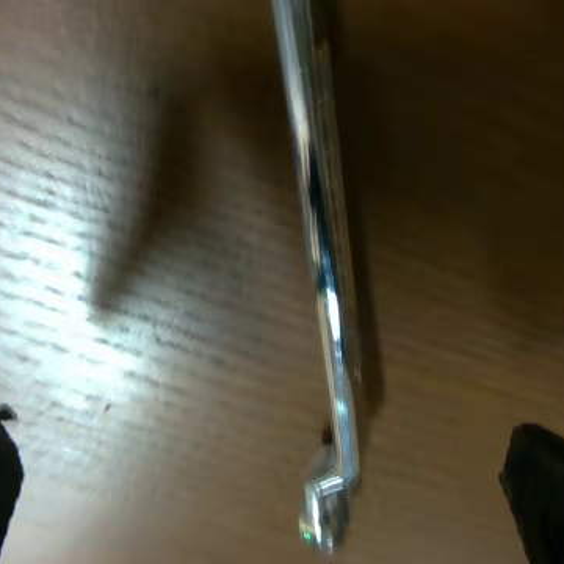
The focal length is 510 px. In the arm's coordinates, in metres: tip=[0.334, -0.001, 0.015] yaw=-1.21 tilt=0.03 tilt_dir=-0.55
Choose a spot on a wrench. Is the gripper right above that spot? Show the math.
Wrench: pixel (332, 290)
Where the gripper would land: (253, 376)
Gap right in the image ≈ 0.016 m
Gap up in the image ≈ 0.024 m
Image right, in the arm's axes = (cos(yaw), sin(yaw)) = (cos(-1.21), sin(-1.21)) = (0.353, -0.936)
Image up, in the arm's axes = (-sin(yaw), cos(yaw)) = (0.936, 0.353)
Move = gap right × image right + gap up × image up = 0.016 × (0.353, -0.936) + 0.024 × (0.936, 0.353) = (0.028, -0.007) m
New position = tip + move = (0.334, -0.001) + (0.028, -0.007) = (0.362, -0.008) m
Length of the move = √(0.028² + (-0.007)²) = 0.029 m
Lined up (within 0.02 m)? 0.029 ≥ 0.02, so no
